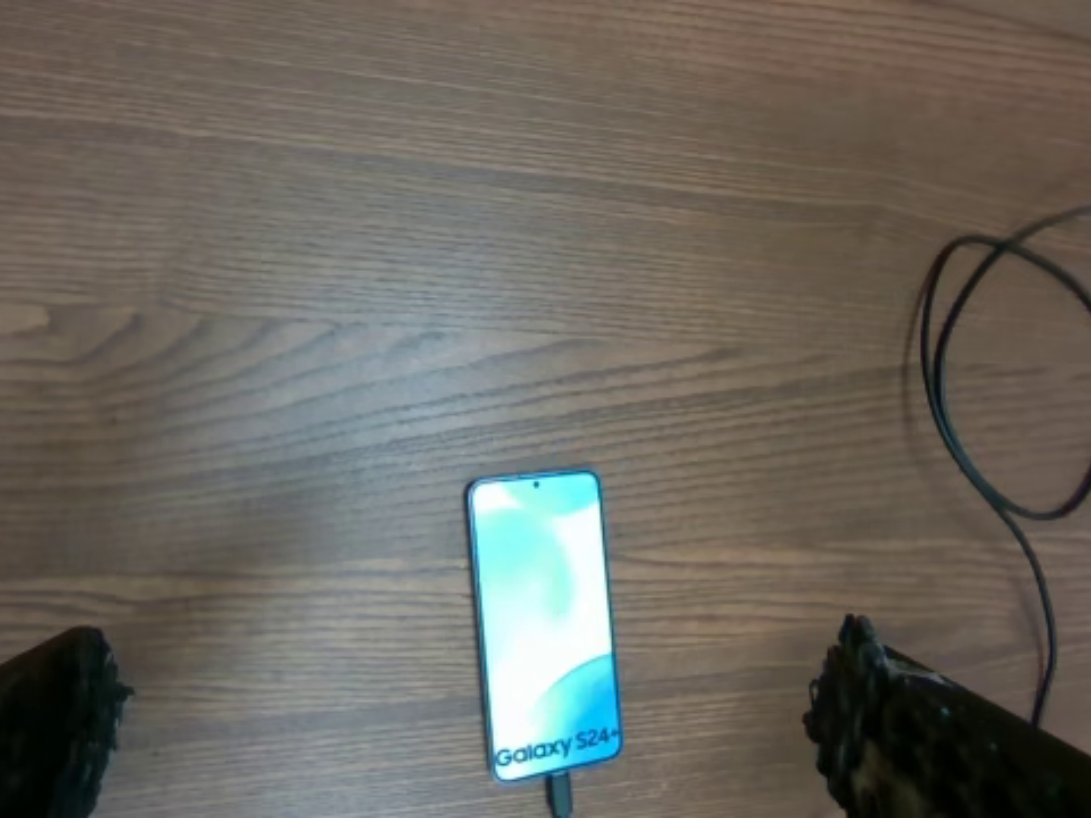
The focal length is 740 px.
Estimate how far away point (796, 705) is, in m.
0.450
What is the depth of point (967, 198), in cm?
52.1
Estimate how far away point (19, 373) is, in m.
0.331
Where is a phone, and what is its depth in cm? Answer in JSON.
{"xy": [537, 521], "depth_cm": 39.6}
